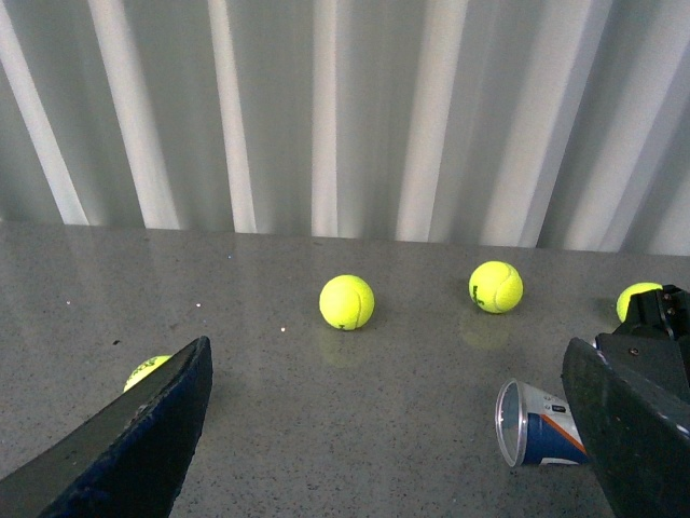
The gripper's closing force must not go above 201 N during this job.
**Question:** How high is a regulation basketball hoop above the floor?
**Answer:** A regulation basketball hoop is 10 feet, or about 3.05 metres, above the floor.

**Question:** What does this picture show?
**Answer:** Several yellow-green tennis balls and a blue and silver can lying on its side rest on a dark speckled surface in front of a pale ridged backdrop, with black gripper parts in the foreground.

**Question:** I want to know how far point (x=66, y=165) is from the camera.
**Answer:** 0.678 metres

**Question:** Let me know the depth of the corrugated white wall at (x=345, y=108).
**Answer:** 0.623 metres

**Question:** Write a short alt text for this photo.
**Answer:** A robot gripper's view of tennis balls and a tipped-over can on a dark surface.

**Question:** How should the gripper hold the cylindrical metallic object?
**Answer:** Gently around its sides, without crushing it.

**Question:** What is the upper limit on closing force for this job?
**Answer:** 201 N

